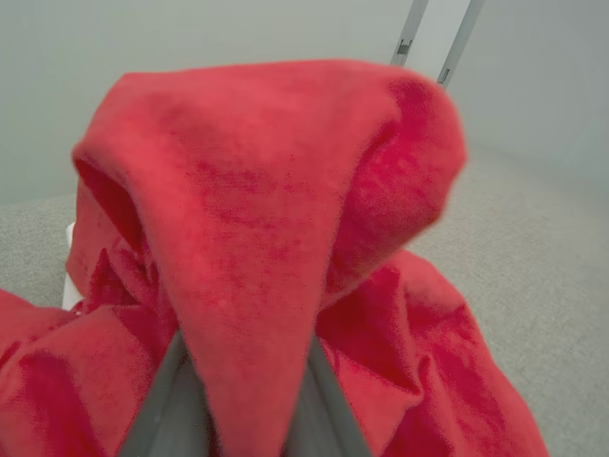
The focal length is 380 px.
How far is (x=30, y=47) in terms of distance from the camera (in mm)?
451

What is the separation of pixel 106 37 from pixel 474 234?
0.544m

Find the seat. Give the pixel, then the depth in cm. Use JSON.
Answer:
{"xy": [570, 279], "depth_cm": 37.2}

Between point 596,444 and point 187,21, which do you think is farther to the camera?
point 187,21

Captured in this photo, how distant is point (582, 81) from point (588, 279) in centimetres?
60.8

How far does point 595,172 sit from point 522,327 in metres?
0.701

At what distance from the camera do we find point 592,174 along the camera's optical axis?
0.823m

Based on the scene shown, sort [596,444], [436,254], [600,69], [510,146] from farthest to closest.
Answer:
[510,146], [600,69], [436,254], [596,444]

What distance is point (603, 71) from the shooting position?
0.781 metres

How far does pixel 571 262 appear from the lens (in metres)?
0.403

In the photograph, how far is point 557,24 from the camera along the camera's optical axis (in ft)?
2.710

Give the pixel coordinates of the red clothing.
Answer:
[251,200]

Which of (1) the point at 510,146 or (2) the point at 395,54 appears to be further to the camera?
(2) the point at 395,54

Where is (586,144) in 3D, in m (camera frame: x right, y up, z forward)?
(0.552, 0.166, 0.825)

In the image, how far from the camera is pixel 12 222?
26.5 centimetres

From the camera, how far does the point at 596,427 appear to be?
226 millimetres

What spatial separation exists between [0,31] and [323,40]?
0.630 metres

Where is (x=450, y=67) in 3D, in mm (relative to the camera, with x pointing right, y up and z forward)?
(356, 398, 1008)

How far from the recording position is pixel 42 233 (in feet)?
0.834
